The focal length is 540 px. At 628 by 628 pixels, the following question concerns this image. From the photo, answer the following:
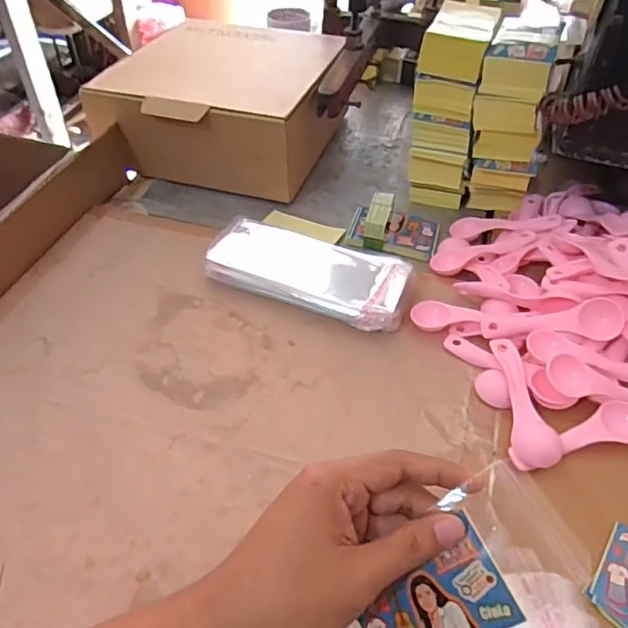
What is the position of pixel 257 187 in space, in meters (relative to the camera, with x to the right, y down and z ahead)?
(-0.066, -0.148, 0.638)

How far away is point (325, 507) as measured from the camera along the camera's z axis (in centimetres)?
27.5

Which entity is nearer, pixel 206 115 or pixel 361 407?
pixel 361 407

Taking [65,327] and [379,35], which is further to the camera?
[379,35]

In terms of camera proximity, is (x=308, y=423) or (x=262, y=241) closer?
(x=308, y=423)

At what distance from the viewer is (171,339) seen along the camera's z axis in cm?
48.7

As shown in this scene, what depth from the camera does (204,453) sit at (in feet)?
1.360

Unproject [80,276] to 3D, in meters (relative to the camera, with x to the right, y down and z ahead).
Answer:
(-0.231, -0.037, 0.539)

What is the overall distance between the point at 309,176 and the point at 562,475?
1.488ft

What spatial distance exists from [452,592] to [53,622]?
243mm

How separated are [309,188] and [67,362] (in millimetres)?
352

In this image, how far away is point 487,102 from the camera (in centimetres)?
54.9

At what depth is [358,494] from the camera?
28.4 cm

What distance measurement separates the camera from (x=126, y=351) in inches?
18.92

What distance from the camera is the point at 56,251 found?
57.3cm

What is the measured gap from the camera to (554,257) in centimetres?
52.8

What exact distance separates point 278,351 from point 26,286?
0.263m

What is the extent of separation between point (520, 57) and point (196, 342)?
39.9 centimetres

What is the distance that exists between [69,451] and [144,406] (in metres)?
0.063

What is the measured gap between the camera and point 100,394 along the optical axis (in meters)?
0.452

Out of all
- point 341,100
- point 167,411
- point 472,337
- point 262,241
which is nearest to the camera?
point 167,411

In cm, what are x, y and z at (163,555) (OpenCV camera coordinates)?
(-10.0, 16.1, 36.4)

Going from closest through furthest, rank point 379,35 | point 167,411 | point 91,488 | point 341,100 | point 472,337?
point 91,488, point 167,411, point 472,337, point 341,100, point 379,35
